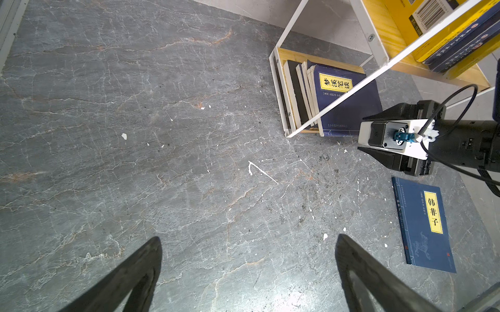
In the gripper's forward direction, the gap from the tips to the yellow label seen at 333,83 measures 308 mm.
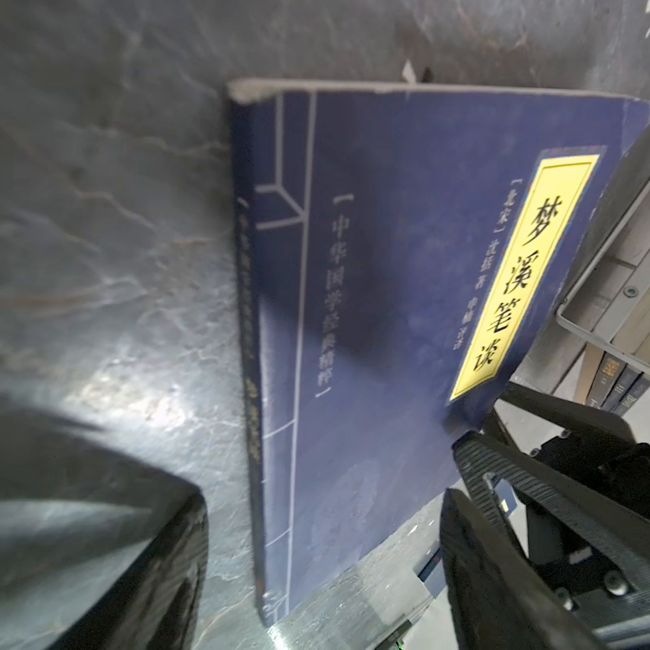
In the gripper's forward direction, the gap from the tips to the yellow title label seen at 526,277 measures 58 mm.
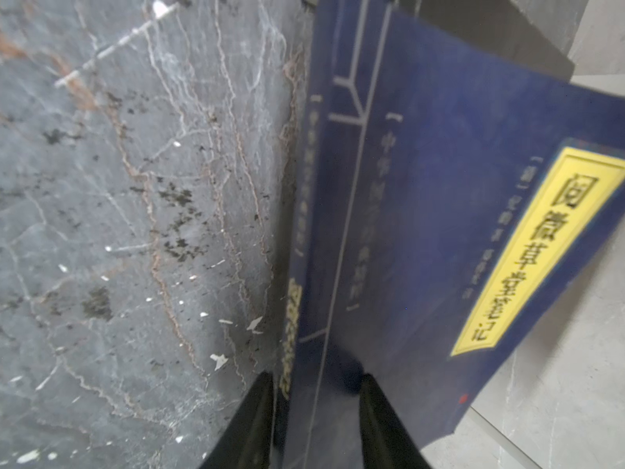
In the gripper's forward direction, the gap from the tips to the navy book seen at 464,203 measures 16 mm.
